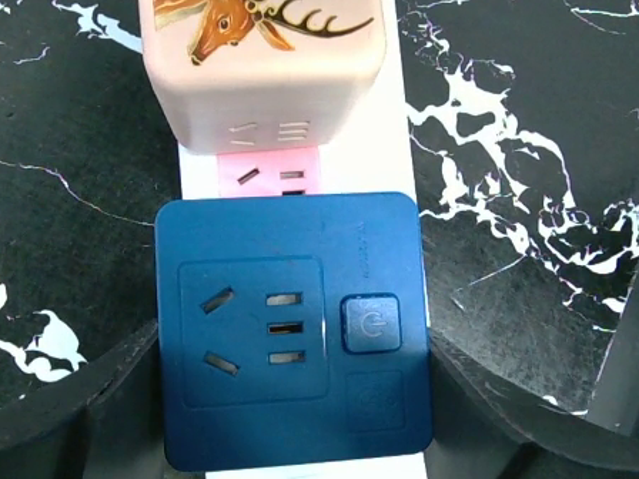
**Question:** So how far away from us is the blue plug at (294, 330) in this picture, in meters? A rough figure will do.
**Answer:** Estimated at 0.12 m.

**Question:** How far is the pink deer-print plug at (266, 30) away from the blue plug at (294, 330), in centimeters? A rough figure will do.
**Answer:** Around 7 cm, point to point.

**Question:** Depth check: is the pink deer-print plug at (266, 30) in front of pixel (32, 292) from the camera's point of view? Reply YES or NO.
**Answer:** YES

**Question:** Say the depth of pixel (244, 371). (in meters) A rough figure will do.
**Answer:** 0.12 m, roughly.

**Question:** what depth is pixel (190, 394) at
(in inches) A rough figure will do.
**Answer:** 5 in from the camera.

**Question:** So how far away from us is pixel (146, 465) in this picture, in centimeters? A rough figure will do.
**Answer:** Its depth is about 11 cm.

